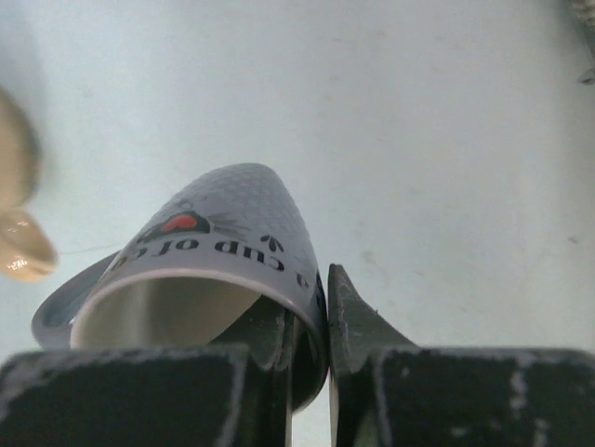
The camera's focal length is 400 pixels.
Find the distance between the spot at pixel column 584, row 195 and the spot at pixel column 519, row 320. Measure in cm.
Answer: Roughly 14.7 centimeters.
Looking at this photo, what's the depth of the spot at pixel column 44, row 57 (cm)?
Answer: 27.6 centimeters from the camera.
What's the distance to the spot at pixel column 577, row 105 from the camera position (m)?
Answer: That's 0.375 meters.
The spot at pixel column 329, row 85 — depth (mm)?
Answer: That's 320 millimeters.
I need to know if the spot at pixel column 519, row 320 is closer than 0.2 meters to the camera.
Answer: no
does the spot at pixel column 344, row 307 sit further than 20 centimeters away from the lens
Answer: no
